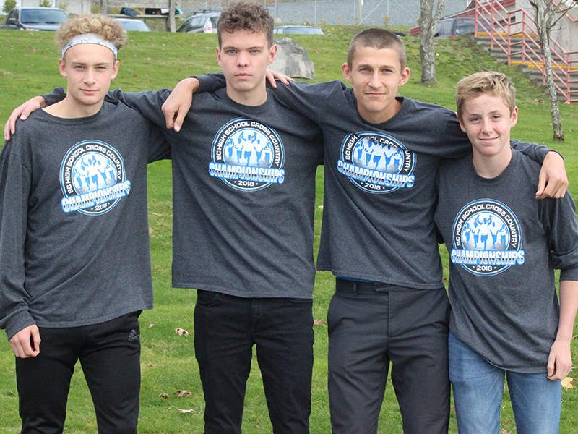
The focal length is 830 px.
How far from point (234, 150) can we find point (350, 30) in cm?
2567

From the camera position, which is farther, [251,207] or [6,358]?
[6,358]

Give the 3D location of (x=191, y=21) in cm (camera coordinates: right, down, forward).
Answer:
(-374, -752, 3184)

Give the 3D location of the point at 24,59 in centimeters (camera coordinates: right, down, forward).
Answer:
(-596, -354, 1862)

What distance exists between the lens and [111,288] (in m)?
3.95

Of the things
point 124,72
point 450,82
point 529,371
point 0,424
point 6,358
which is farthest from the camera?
point 450,82

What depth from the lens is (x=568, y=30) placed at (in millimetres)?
24875

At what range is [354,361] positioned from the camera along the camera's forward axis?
13.2 feet

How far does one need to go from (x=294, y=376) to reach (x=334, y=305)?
0.41 m

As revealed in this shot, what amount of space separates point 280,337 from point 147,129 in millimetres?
1246

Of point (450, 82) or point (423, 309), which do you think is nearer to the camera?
point (423, 309)

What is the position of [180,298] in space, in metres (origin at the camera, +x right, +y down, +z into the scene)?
(-1.02, 0.76, 7.73)

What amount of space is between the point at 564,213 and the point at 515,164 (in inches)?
12.4

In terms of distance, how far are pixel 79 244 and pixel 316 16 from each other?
127 feet

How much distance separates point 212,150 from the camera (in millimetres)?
4184

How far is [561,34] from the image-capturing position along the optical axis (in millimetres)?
25297

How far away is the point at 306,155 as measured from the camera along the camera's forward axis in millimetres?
4254

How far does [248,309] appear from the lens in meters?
4.11

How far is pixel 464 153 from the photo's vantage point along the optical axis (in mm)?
3996

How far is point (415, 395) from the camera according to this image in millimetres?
3994

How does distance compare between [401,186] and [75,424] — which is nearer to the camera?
[401,186]

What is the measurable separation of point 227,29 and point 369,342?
1.71 metres

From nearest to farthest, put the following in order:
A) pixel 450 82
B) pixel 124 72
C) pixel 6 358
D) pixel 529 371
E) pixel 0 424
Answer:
pixel 529 371
pixel 0 424
pixel 6 358
pixel 124 72
pixel 450 82
